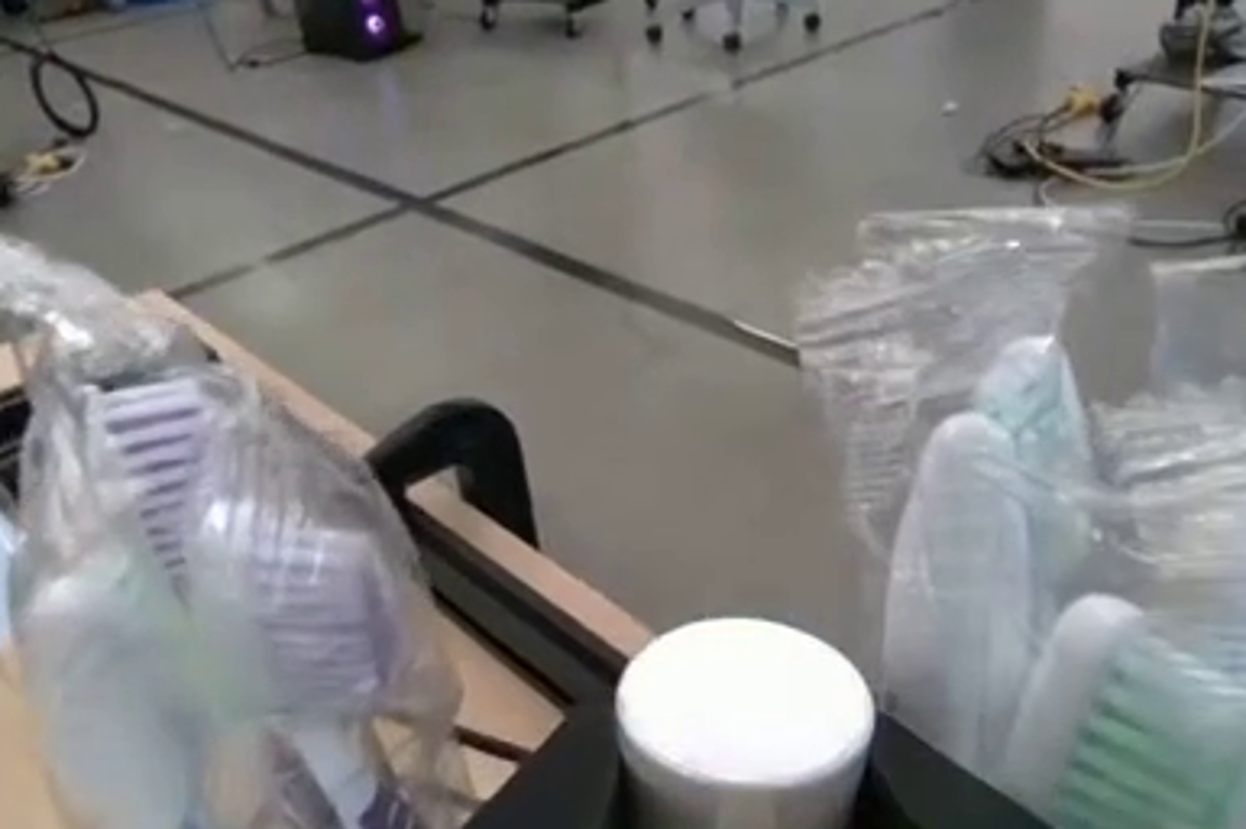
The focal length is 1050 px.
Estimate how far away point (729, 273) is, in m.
2.543
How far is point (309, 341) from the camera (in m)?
2.453
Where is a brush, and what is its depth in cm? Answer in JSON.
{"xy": [1144, 743], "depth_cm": 10.3}
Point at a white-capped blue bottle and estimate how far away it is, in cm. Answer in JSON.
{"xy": [742, 697], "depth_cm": 9.4}
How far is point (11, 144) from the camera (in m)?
3.780
